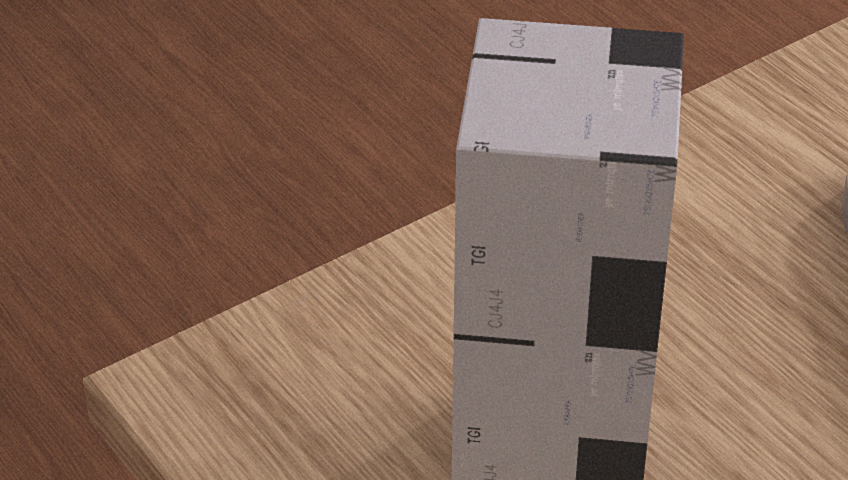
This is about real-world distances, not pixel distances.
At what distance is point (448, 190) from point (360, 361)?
1084 mm

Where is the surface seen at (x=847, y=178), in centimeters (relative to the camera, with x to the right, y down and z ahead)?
(18.8, -2.7, 92.3)

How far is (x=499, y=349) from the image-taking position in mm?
730

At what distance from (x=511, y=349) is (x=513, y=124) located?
9.1 centimetres

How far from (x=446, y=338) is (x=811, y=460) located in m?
0.16

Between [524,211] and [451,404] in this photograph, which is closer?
[524,211]

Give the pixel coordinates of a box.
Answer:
[561,248]

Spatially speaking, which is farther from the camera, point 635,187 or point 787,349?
point 787,349

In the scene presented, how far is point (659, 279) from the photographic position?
0.70m

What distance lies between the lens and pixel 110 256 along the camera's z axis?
6.151 feet

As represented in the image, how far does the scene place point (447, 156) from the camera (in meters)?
1.98

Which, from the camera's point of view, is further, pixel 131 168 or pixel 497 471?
pixel 131 168

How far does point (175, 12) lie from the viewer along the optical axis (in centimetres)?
215.1

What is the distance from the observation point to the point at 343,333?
876mm

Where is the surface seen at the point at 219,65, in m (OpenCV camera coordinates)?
(-0.205, -0.175, 2.084)

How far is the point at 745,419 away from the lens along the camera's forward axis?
0.84 metres

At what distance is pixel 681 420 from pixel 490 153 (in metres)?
0.21

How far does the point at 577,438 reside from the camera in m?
0.76
